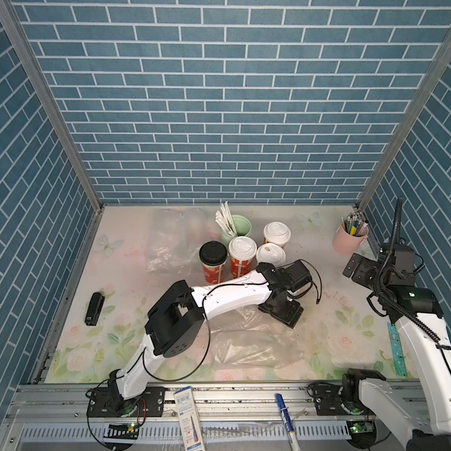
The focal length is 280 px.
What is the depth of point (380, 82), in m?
0.872
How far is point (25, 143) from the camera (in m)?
0.809
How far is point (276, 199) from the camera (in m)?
1.263
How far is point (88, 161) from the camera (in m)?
1.098
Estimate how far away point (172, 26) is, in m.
0.754
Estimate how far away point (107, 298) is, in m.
0.950
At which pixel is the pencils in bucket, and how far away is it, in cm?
(356, 224), 96.5 cm
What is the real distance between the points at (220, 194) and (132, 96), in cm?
51.9
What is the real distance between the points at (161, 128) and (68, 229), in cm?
51.5
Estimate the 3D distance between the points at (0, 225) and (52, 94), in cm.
46.0
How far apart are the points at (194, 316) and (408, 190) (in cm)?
90.4
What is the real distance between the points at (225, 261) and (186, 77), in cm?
57.9
